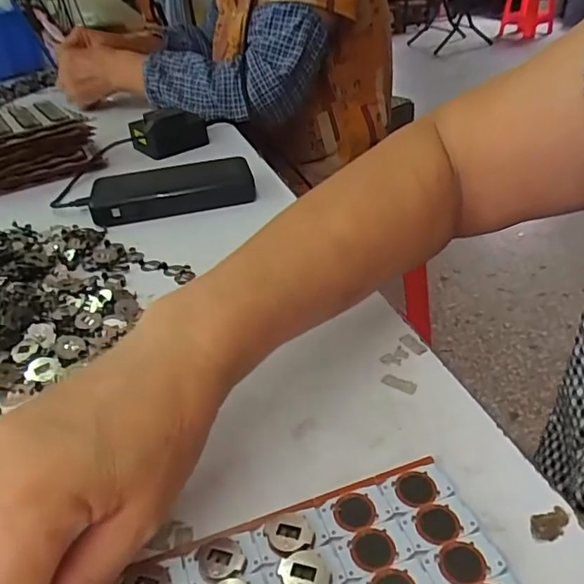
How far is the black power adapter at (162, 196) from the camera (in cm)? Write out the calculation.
Opposite edges: (88, 204), (254, 178)
Actual size ≈ 16.8 cm
Size in pixels = √((254 - 88)² + (204 - 178)²) = 168 px
Focal length ≈ 520 px
Distance from the camera = focal length × actual size / size in pixels = 520 × 16.8 / 168 = 52.0 cm
